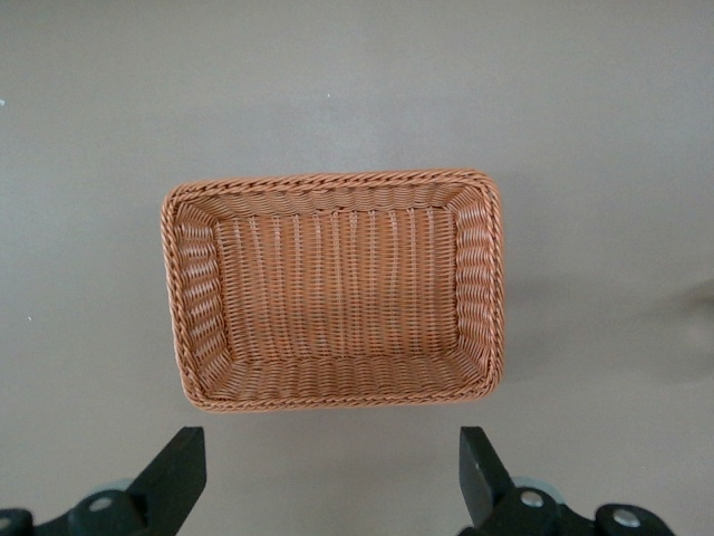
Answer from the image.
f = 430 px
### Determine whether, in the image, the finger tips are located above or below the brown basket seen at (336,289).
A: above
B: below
B

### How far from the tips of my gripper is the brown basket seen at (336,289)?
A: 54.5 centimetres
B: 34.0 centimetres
B

